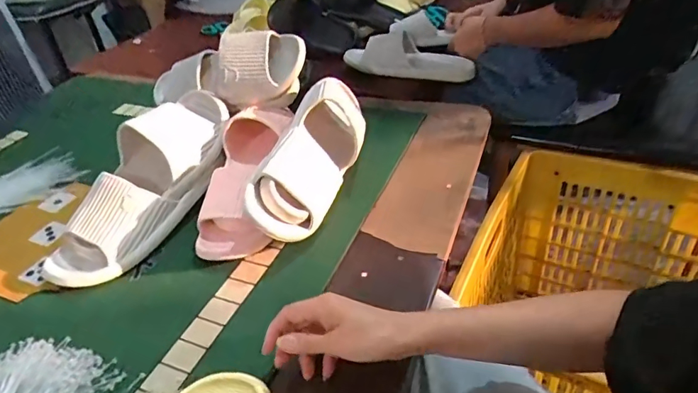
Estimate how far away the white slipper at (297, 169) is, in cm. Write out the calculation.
Opposite edges: (354, 94), (263, 232)
True size parallel to the image plane ≈ 22.3 cm
Size in the image = √((354 − 263)² + (232 − 94)²) = 165 px
Focal length ≈ 470 px
Distance = focal length × true size ÷ size in the image = 470 × 22.3 ÷ 165 = 63.5 cm
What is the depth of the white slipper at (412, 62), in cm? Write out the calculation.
Opposite edges: (343, 55), (475, 67)
True size parallel to the image plane ≈ 26.5 cm
Size in the image = √((475 − 343)² + (67 − 55)²) = 133 px
Distance = focal length × true size ÷ size in the image = 470 × 26.5 ÷ 133 = 93.6 cm
